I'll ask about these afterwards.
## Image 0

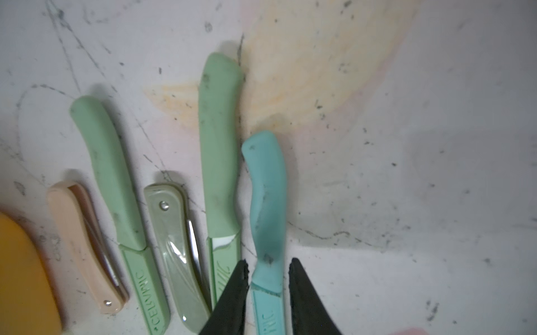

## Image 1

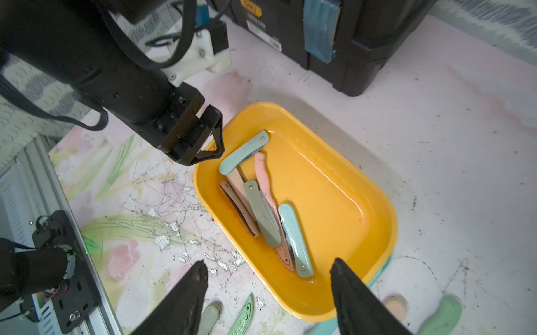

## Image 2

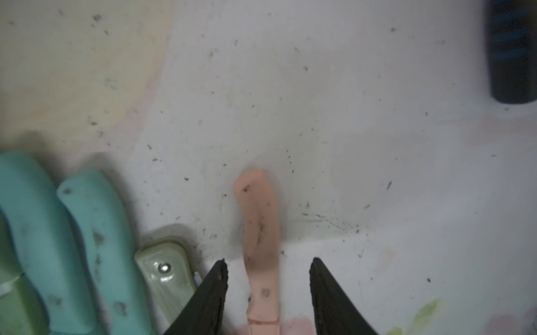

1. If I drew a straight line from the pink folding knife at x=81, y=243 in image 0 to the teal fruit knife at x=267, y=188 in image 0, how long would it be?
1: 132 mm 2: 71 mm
1
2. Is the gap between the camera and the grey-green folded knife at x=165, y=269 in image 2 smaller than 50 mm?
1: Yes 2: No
2
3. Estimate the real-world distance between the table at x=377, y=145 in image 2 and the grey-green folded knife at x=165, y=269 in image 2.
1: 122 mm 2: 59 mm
1
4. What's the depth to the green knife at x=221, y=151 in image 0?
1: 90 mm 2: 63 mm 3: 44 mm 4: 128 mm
1
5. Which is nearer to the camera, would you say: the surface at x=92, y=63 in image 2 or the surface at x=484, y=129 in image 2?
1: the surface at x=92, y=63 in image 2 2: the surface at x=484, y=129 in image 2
1
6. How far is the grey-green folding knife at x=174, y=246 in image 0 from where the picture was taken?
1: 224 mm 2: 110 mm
2
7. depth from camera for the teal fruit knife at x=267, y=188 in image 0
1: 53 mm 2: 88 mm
2
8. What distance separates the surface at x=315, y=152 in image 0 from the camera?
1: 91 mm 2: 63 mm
1
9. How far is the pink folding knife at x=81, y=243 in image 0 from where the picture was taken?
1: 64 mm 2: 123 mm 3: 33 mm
2
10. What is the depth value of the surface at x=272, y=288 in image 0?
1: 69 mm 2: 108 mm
2
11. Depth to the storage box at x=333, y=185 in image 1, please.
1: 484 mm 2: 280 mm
2
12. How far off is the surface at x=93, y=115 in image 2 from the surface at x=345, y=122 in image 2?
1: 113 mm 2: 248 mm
1
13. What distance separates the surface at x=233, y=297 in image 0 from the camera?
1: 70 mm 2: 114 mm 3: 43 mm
1
